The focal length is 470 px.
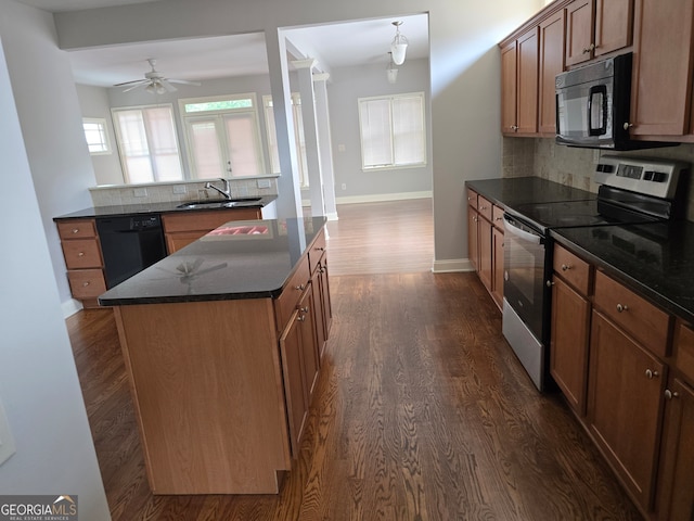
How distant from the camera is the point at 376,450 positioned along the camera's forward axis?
209 centimetres

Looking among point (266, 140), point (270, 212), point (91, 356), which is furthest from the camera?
point (266, 140)

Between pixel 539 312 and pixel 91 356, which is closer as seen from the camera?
pixel 539 312

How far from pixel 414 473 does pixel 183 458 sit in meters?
0.93

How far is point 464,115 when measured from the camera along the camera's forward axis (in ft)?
14.0

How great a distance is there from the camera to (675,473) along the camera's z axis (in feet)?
4.39

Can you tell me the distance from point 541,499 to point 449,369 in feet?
3.43

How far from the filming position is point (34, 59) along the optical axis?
4027 millimetres

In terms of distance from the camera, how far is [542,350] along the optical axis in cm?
236

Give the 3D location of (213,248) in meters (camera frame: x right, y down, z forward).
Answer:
(-0.68, -0.06, 2.40)

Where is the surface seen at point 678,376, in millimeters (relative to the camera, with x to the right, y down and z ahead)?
(911, 318, 1306)

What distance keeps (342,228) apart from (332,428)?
5038 mm

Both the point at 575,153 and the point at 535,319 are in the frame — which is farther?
the point at 575,153

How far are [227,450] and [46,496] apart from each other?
0.81 metres

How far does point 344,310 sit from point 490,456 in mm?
1961

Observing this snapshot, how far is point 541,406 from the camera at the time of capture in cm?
233

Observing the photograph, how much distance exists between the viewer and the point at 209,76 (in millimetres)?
8617

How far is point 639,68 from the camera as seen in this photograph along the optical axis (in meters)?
2.00

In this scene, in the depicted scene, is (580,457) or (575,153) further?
(575,153)

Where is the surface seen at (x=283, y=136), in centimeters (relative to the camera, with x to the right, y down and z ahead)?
(-59, -115, 438)

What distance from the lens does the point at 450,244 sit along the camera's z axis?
4.60 meters

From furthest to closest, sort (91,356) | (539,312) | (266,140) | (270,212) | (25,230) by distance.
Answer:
(266,140) → (270,212) → (91,356) → (539,312) → (25,230)

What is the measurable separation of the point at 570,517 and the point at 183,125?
9.18 m
